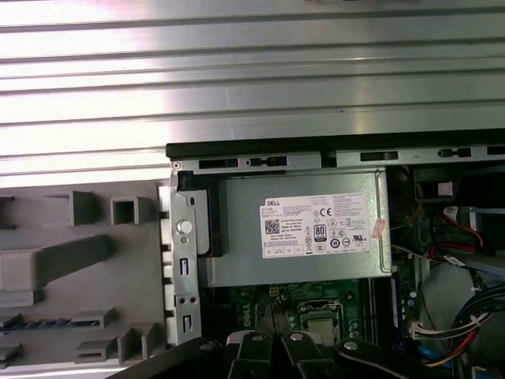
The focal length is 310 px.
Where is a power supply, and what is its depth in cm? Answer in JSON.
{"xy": [300, 229], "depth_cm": 22.3}
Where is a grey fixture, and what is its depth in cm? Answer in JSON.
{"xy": [119, 285], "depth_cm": 36.9}
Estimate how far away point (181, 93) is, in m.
0.384
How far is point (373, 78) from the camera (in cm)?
38.9
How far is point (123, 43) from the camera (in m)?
0.385
